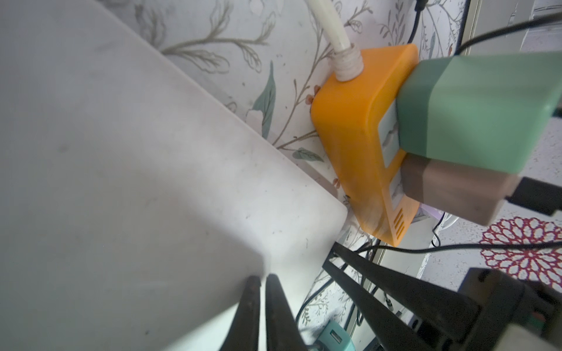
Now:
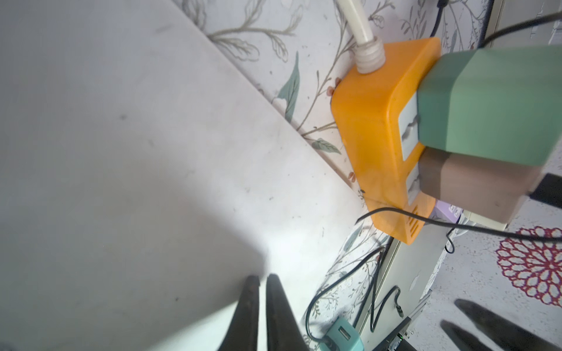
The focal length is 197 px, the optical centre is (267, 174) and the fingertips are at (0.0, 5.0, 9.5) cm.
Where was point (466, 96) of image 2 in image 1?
[444, 104]
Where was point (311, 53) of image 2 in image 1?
[286, 62]
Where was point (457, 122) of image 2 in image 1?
[436, 130]
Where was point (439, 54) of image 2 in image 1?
[416, 61]
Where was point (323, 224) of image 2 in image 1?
[307, 236]
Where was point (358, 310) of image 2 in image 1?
[349, 312]
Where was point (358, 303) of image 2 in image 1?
[349, 305]
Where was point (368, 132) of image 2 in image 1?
[349, 141]
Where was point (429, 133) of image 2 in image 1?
[410, 140]
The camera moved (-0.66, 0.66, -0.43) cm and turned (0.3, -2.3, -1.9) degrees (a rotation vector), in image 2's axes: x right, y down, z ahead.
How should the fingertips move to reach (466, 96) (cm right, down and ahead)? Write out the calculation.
In image 1: (444, 104)
Lens distortion: small, but non-square pixels can throw off triangulation
Estimated depth ≈ 8.1 cm
Right of the camera ≈ 8.2 cm
Down from the camera ≈ -3.0 cm
From the fingertips = (right, down, depth) − fingertips = (8.2, -3.0, 8.1) − (0.0, 5.0, 9.5) = (8.2, -8.0, -1.4) cm
Between the fingers? no
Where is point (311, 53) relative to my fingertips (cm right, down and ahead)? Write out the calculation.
In image 1: (286, 62)
Lens distortion: small
With the camera's turn undone = (286, 62) rotated by (-0.3, 2.3, 1.9) degrees = (298, 64)
Parallax in x = 298 − 311 = -13 px
Pixels from centre = 298 − 267 = 31 px
Depth = (focal length × move right − pixels from centre × move ahead) / parallax = (197 × (-0.66) − 31 × (-0.43)) / (-13) = (-130.02 − (-13.33)) / (-13) = -116.69 / (-13) = 9.0 cm
Right of the camera ≈ 2.0 cm
Down from the camera ≈ -5.2 cm
From the fingertips = (right, down, depth) − fingertips = (2.0, -5.2, 9.0) − (0.0, 5.0, 9.5) = (2.0, -10.2, -0.5) cm
Between the fingers? no
